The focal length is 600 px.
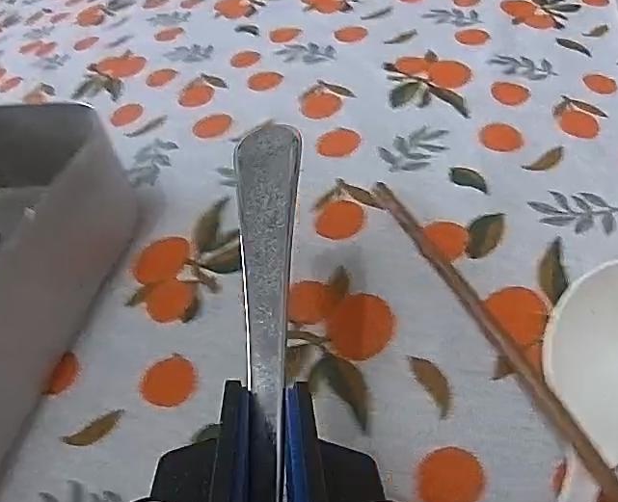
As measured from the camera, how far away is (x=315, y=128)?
0.944ft

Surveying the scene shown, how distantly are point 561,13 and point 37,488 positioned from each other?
38.2 cm

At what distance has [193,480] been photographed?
0.090m

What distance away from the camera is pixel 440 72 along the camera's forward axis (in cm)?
30.6

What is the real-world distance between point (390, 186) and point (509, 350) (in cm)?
9.3

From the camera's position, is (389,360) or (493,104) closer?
(389,360)

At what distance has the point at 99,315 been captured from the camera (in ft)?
0.746

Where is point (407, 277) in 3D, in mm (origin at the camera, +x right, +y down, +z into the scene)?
(36, 10, 218)

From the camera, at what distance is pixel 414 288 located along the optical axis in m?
0.213

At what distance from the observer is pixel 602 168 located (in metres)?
0.240

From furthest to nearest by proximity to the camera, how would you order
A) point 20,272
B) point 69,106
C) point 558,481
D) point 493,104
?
point 493,104, point 69,106, point 20,272, point 558,481

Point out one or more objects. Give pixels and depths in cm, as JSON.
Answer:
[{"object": "tray", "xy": [39, 281], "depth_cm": 19.7}, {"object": "metal fork", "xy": [267, 262], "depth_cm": 14.3}, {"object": "brown chopstick", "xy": [546, 396], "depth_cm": 16.3}]

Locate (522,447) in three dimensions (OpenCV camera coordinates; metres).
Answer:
(0.066, 0.059, 0.166)

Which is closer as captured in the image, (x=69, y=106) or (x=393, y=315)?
(x=393, y=315)

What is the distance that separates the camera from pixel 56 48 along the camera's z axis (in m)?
0.421

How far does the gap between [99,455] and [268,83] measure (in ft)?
0.724

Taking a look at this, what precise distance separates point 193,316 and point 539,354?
0.414ft

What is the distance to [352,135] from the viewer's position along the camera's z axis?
279 millimetres
